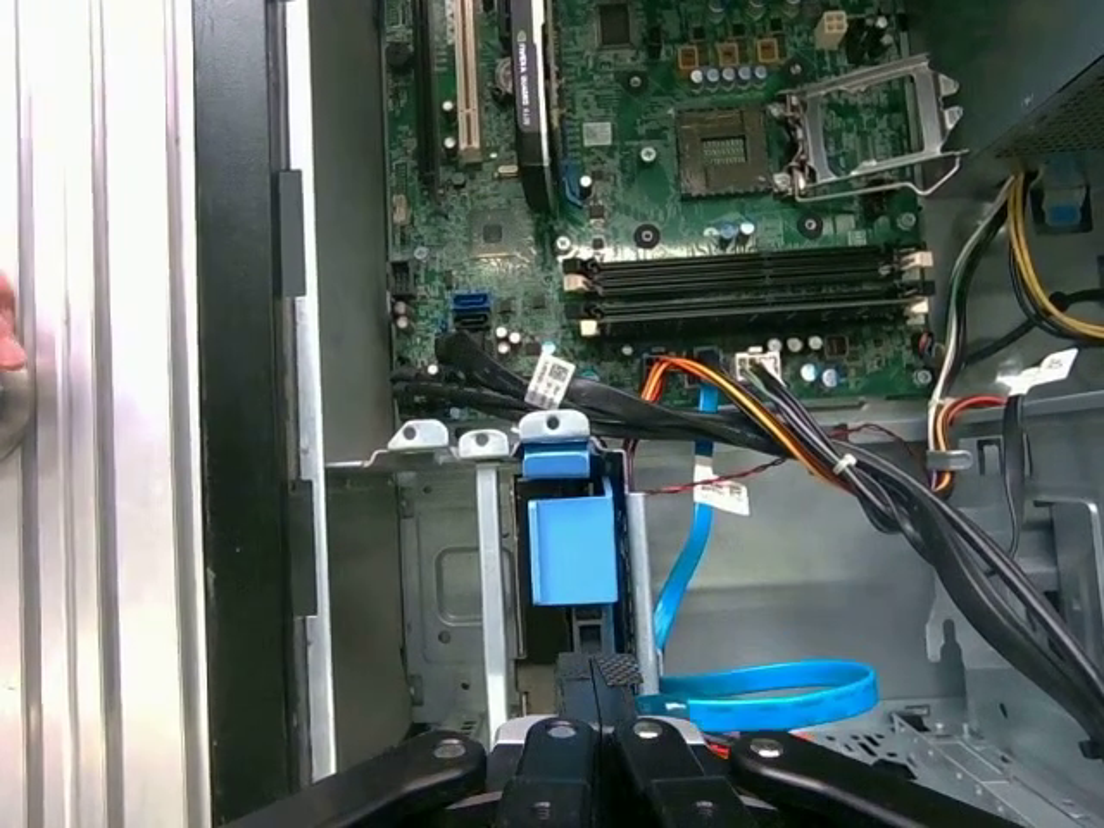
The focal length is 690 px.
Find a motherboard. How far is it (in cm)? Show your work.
Location: (611, 202)
Edge pixels: (390, 200), (918, 200)
Apparent span = 918 − 390 = 528 px
Physical span ≈ 24.2 cm
Distance from the camera = focal length × physical span / apparent span = 690 × 24.2 / 528 = 31.6 cm
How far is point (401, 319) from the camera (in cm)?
30.7
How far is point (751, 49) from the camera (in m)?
0.318
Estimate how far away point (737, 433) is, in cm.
25.7
